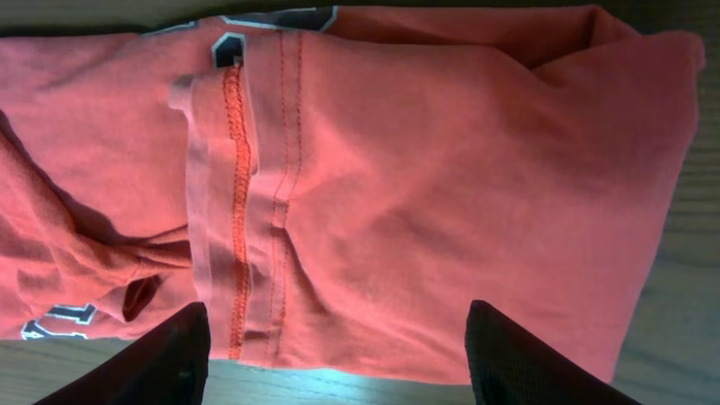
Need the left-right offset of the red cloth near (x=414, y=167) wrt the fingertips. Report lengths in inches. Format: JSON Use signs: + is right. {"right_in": 1.2}
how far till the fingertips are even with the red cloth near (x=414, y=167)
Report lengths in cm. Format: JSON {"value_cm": 6.8}
